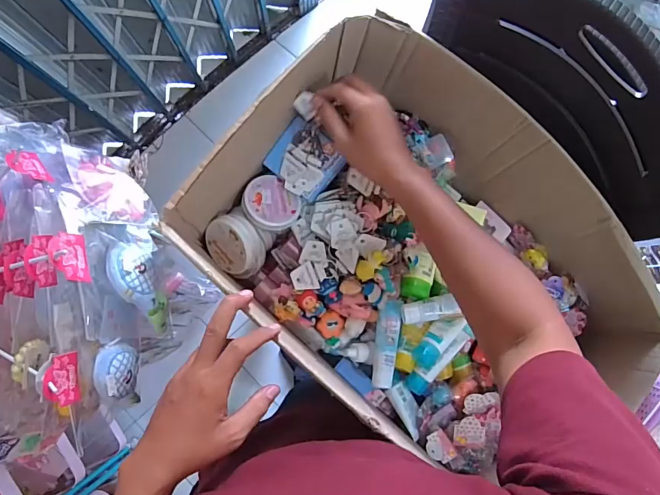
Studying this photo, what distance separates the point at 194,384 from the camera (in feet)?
1.23

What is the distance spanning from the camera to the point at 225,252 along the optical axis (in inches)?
23.49

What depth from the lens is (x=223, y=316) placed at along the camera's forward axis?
15.84 inches

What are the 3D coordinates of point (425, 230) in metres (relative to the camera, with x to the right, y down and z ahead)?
(0.097, -0.019, 0.466)

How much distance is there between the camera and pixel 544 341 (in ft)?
1.23

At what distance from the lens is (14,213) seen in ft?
1.16

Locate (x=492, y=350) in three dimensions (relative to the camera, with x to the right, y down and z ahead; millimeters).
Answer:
(159, 92, 420)

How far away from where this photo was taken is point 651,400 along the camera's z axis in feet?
1.65

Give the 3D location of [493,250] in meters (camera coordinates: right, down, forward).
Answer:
(0.154, -0.002, 0.419)

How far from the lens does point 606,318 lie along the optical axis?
1.980 feet

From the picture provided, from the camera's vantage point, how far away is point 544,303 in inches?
15.50

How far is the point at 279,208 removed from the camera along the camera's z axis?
620mm
